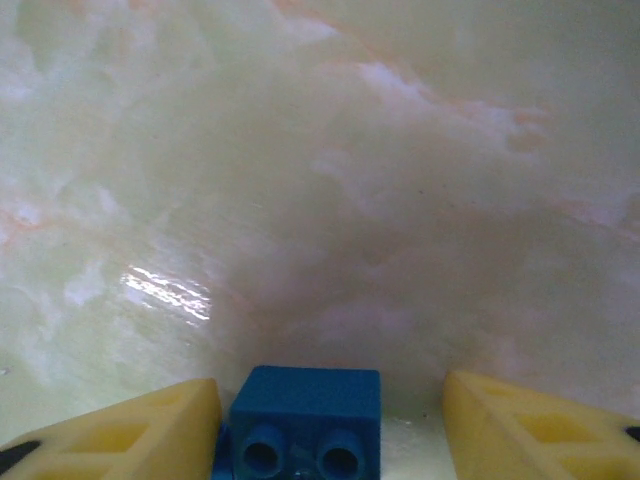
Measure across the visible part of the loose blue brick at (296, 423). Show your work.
Physical span ≈ 3.2 cm
Opposite edges: (228, 423), (380, 423)
Span in the image = 380 - 228 = 152 px
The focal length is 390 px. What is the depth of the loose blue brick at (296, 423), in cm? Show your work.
Distance = focal length * physical span / span in the image = 390 * 3.2 / 152 = 8.2 cm
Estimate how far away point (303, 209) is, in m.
0.091
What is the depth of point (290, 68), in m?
0.086
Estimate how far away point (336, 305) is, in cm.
9.4
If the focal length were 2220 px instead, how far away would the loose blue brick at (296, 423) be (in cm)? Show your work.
Distance = focal length * physical span / span in the image = 2220 * 3.2 / 152 = 46.7 cm
